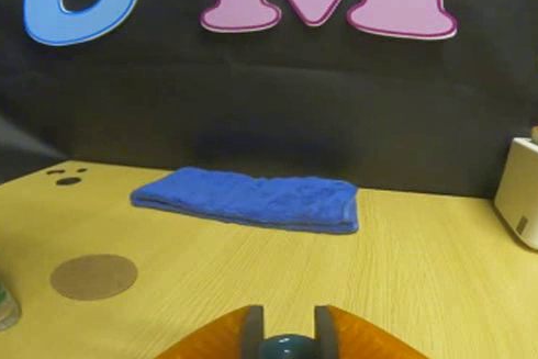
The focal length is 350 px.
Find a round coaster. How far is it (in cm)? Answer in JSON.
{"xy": [92, 277], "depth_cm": 32.8}
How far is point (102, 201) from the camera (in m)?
0.522
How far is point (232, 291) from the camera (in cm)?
33.4
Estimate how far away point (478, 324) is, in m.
0.279
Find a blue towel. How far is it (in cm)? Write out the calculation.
Location: (288, 203)
Endpoints: (135, 190), (355, 208)
Apparent span = sqrt((355 - 135)**2 + (208 - 190)**2) = 221 px
Real span ~ 34.1 cm
Depth = focal length * real span / apparent span = 350 * 34.1 / 221 = 54.0 cm
